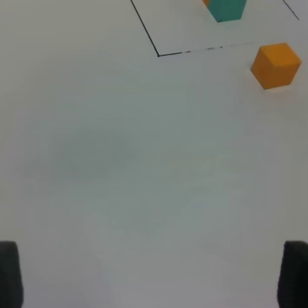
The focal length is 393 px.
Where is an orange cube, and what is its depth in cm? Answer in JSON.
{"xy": [275, 65], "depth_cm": 47.2}
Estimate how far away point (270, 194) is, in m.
0.396
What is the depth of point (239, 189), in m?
0.397
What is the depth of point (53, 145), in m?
0.414
